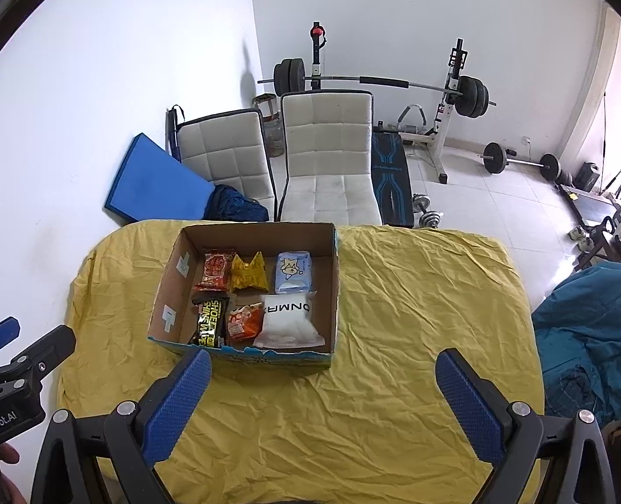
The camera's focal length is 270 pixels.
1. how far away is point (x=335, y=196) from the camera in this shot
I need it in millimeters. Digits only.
1163
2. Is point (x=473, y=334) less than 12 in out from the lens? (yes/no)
No.
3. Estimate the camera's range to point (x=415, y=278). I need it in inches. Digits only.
21.9
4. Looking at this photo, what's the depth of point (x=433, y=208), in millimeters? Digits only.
1671
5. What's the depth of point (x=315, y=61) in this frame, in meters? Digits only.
1.493
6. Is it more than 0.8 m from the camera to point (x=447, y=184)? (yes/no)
Yes.
